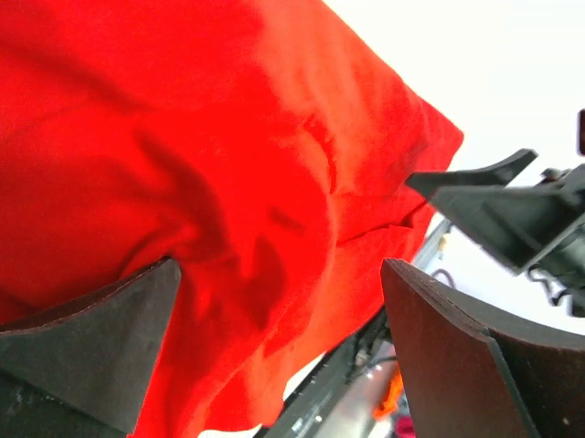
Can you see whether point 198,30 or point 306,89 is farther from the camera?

point 306,89

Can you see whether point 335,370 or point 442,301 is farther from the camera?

point 335,370

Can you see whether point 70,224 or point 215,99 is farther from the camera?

point 215,99

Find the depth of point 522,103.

59.2 cm

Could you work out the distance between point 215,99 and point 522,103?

63.5 cm

